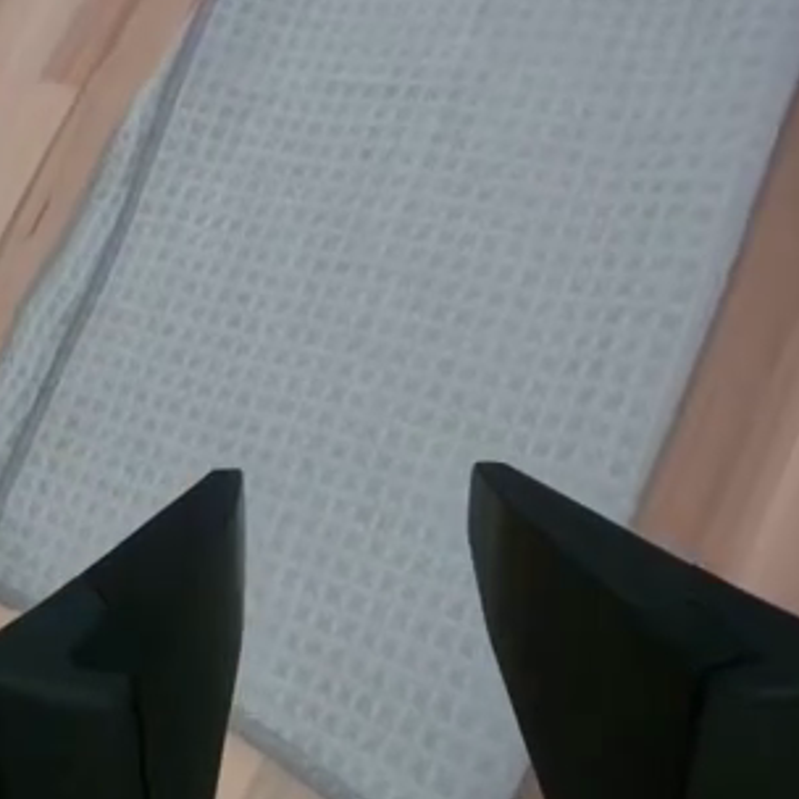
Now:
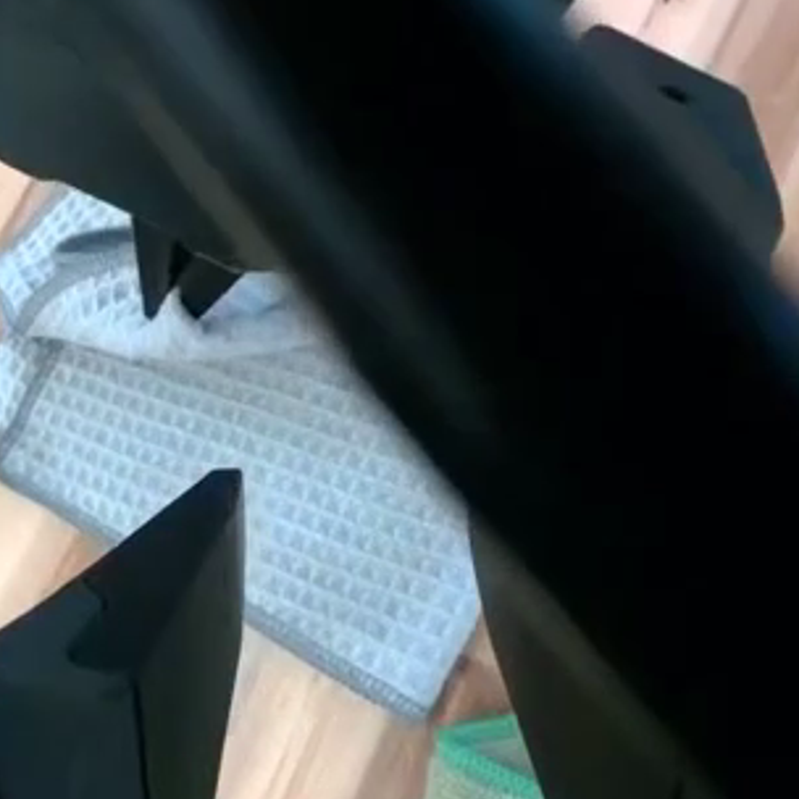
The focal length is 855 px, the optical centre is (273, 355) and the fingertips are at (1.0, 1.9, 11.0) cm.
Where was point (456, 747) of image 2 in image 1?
out of view
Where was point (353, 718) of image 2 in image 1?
out of view
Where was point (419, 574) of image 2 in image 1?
[455, 697]
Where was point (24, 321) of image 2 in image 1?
[1, 391]
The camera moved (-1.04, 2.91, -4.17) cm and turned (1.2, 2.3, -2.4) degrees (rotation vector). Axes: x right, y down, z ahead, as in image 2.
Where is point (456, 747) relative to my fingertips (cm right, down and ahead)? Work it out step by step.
Match in image 1: out of view, so can't triangulate
Depth by eye ≈ 23.5 cm
Right of the camera = (x - centre x) × depth / focal length = (456 - 273) × 23.5 / 855 = 5.0 cm
Down from the camera = (y - centre y) × depth / focal length = (747 - 355) × 23.5 / 855 = 10.8 cm
From the fingertips = (right, down, depth) - fingertips = (5.0, 10.8, 23.5) - (1.0, 1.9, 11.0) = (4.0, 8.9, 12.5) cm
Between the fingers? no
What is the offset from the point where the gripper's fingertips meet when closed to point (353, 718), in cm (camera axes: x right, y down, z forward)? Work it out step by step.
Match in image 1: out of view, so can't triangulate
Depth by eye ≈ 25.4 cm
Right of the camera = (x - centre x) × depth / focal length = (353 - 273) × 25.4 / 855 = 2.4 cm
Down from the camera = (y - centre y) × depth / focal length = (718 - 355) × 25.4 / 855 = 10.8 cm
From the fingertips = (right, down, depth) - fingertips = (2.4, 10.8, 25.4) - (1.0, 1.9, 11.0) = (1.4, 8.9, 14.4) cm
Between the fingers? no
